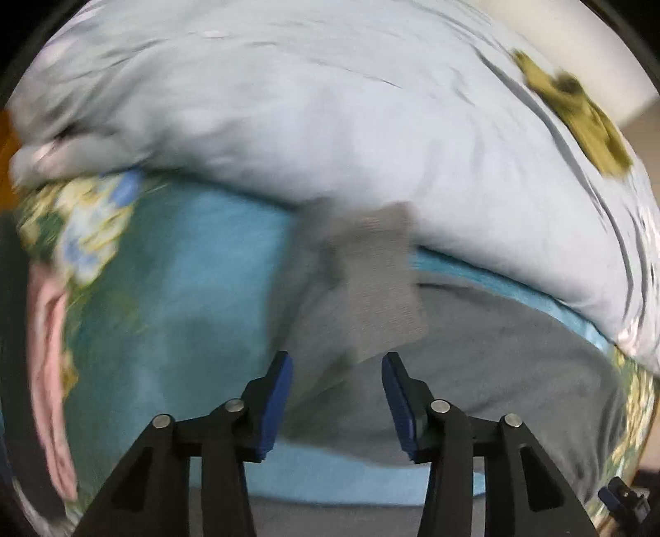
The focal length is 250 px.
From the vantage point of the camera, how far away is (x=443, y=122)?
19.3cm

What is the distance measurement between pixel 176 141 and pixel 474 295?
0.306 metres

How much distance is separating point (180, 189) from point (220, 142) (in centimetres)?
7.0

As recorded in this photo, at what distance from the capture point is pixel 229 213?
0.204 metres

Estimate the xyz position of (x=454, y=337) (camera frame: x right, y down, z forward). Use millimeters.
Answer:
(111, 46, 205)

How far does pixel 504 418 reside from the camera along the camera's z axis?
0.061m

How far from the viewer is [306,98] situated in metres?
0.160

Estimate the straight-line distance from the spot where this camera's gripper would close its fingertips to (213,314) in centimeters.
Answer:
11.5

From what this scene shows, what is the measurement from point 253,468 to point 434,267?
24.3cm

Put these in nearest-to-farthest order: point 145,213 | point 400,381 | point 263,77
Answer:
point 400,381 < point 263,77 < point 145,213

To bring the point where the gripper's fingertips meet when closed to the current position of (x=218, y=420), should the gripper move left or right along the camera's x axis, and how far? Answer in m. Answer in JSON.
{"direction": "left", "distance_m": 0.035}

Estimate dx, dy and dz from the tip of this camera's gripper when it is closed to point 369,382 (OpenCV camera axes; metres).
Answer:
(0.031, 0.042, 0.060)

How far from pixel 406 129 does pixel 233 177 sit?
155 millimetres

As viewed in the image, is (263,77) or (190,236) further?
(190,236)

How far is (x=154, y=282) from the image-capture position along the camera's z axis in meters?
0.188

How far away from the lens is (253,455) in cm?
6.1

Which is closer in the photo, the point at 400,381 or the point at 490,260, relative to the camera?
the point at 400,381

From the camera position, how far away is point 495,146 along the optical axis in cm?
20.1

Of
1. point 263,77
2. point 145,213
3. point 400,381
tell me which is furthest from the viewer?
point 145,213

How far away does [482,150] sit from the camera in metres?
0.196

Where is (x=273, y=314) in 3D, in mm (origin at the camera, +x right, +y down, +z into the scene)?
(-45, 22, 193)

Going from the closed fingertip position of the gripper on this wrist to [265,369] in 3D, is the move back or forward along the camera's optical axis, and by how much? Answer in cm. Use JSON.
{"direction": "forward", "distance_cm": 6.0}

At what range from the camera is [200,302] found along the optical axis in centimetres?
19.2

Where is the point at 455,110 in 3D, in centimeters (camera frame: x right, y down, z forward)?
(13.3, -18.8, 20.1)

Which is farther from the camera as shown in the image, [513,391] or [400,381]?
[513,391]

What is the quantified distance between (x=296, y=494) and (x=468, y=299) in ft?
0.794

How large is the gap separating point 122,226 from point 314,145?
0.682ft
